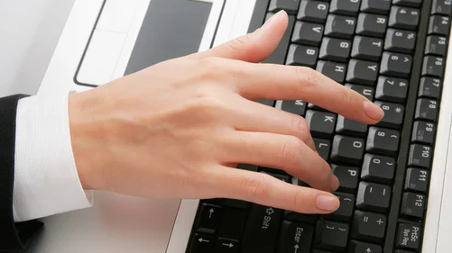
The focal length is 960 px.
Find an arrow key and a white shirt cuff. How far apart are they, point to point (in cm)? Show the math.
Arrow key: pixel (207, 219), depth: about 60.0 cm
White shirt cuff: pixel (45, 160), depth: about 59.4 cm
Offset in the image plane: about 10.6 cm
Depth offset = 60.0 - 59.4 = 0.6 cm
Distance = sqrt(offset in the image plane^2 + depth offset^2) = sqrt(10.6^2 + 0.6^2) = 10.6 cm
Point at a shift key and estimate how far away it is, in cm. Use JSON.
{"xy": [259, 239], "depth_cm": 59.2}
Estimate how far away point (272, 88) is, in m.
0.606
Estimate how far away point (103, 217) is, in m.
0.608
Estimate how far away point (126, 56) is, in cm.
66.3
